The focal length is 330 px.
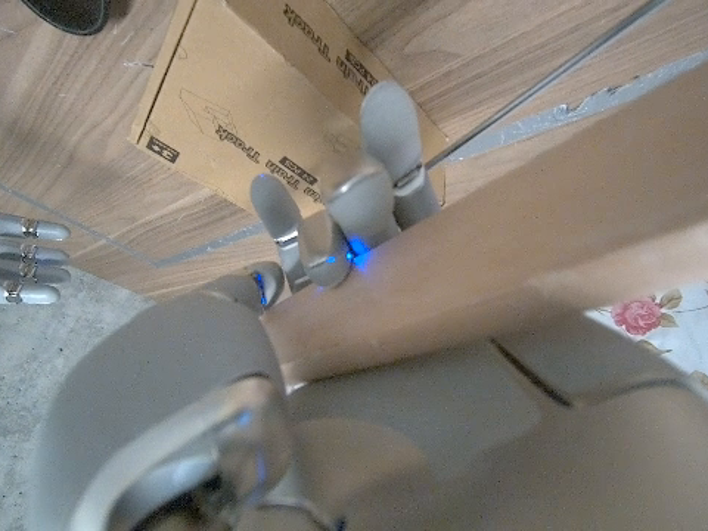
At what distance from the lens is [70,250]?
1.970 ft

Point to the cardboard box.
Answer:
[273, 89]

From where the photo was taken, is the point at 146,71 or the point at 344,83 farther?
the point at 146,71

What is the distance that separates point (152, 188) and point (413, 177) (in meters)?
0.399

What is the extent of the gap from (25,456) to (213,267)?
47.2cm

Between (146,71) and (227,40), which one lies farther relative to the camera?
(146,71)

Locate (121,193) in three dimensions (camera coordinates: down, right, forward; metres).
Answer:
(-0.087, -0.308, 0.422)

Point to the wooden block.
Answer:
(568, 235)

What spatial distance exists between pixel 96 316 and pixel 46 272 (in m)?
0.508

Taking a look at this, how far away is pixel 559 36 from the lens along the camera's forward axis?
0.715ft

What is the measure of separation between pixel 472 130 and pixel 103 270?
0.744 m

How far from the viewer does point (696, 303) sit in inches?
15.06

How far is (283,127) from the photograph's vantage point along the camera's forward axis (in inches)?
8.41

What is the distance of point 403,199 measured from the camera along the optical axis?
0.400 ft

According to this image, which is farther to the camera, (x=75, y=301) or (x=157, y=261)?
(x=75, y=301)

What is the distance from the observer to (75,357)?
2.151ft

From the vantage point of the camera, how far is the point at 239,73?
0.607ft

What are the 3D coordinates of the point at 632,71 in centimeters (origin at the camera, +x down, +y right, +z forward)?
(-11.9, 18.6, 23.2)

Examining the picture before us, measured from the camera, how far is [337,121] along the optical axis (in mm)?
206
